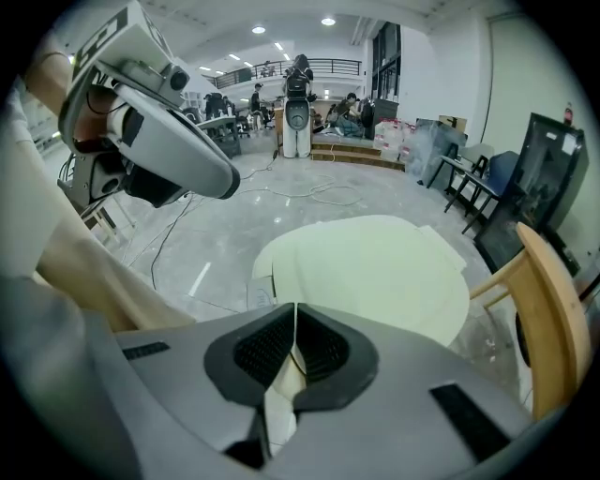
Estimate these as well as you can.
Along the viewing direction, how far away is the spot at (396, 172)? A rough figure will do.
Answer:
About 1.7 meters.
Along the viewing direction, how far away is the spot at (382, 124)? A rough figure will do.
Answer:
About 1.7 meters.
Along the viewing direction, how far away is the spot at (355, 153)? A rough figure will do.
Answer:
About 2.0 meters.
Along the viewing direction, how far away is the spot at (216, 120)? A rough figure will do.
Answer:
About 1.8 meters.
Along the viewing direction, how far away is the spot at (374, 114)? A rough figure will do.
Answer:
About 2.0 meters.
